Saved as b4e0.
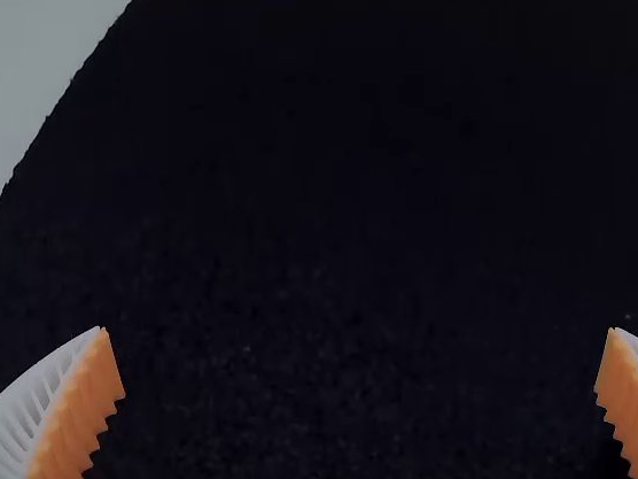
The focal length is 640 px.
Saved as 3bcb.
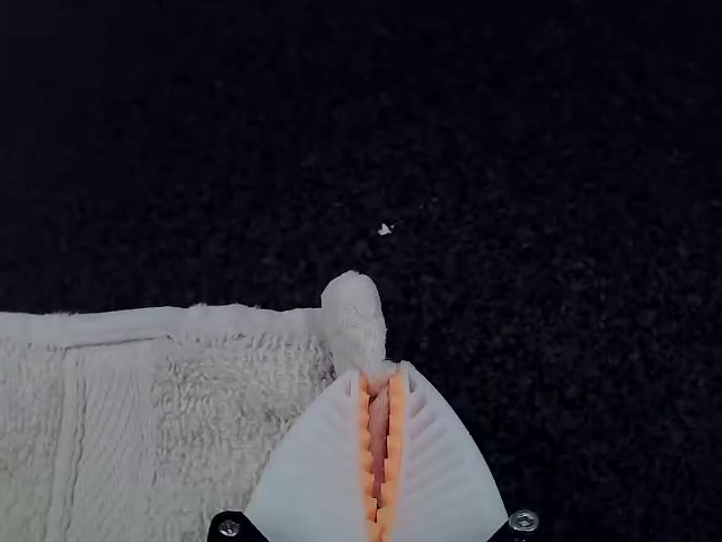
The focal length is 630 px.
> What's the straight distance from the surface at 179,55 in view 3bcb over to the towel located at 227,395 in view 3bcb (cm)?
11.2
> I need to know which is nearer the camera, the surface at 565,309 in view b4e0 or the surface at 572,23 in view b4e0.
surface at 565,309 in view b4e0
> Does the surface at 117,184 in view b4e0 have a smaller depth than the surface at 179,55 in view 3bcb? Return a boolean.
False
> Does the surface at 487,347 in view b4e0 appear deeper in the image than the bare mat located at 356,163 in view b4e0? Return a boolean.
False
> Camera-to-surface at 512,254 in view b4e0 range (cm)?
28.5
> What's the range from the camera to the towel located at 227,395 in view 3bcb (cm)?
12.0
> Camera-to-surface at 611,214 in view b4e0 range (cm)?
30.5
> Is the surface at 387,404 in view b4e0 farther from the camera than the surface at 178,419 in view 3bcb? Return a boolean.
True
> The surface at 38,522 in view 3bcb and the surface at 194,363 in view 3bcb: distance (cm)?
5.7
